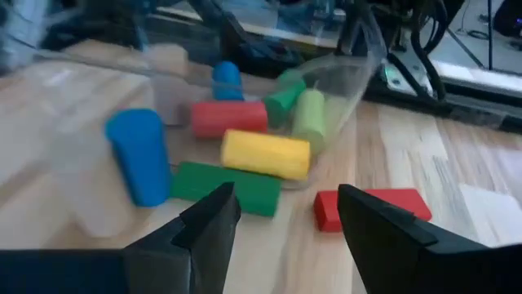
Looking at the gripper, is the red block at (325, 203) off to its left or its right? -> Right
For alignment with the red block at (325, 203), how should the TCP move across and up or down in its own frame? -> Right 30 mm, down 41 mm
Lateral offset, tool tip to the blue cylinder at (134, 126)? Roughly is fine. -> Left 82 mm
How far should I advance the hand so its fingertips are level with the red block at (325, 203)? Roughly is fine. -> Around 58 mm
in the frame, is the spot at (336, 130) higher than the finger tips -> Yes
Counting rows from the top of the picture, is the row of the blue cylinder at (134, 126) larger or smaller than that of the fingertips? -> Smaller
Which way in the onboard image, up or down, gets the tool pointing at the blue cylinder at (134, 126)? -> Up
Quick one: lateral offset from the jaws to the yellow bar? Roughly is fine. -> Left 12 mm
